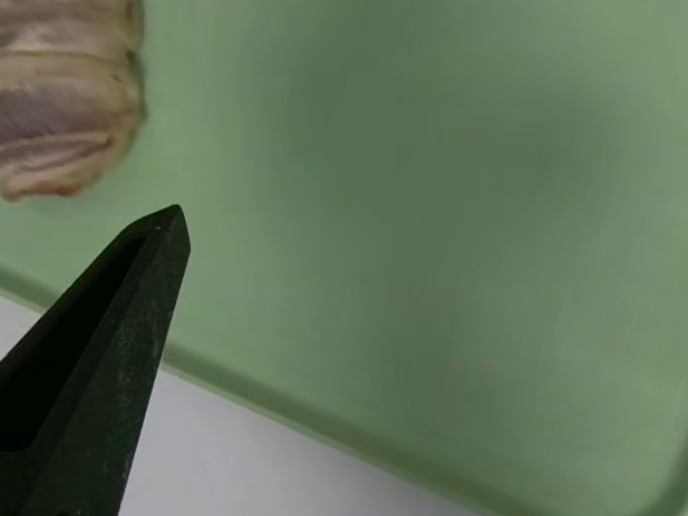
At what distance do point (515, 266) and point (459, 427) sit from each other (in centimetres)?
6.2

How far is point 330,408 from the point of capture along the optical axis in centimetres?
27.5

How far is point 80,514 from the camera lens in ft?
0.26

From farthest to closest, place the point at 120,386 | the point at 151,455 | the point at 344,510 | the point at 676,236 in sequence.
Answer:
the point at 151,455 > the point at 344,510 > the point at 676,236 > the point at 120,386

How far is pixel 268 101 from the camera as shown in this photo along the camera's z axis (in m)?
0.28

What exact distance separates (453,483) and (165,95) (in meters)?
0.19

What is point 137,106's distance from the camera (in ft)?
0.95

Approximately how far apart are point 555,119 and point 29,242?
0.712ft

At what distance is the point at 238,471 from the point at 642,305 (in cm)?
16.5

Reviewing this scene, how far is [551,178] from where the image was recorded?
256 millimetres

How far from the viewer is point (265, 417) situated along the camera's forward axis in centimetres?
28.2

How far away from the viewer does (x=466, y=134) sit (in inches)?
10.39

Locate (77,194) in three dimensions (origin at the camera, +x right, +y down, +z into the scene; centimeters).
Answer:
(-10.8, -2.6, 30.4)

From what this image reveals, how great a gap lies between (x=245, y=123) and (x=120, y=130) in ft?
0.15

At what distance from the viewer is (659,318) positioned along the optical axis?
24.5 centimetres

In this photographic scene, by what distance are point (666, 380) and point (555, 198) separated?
7.5 centimetres

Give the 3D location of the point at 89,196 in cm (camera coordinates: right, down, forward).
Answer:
(-10.3, -2.5, 30.3)

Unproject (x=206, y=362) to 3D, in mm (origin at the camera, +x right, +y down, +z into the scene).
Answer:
(-53, 41, 288)

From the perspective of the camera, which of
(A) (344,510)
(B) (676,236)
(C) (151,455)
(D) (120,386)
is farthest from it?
(C) (151,455)

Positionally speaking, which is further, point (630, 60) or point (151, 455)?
point (151, 455)

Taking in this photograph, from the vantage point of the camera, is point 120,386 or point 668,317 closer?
point 120,386

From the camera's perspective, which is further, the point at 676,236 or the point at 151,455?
the point at 151,455

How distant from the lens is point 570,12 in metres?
0.26
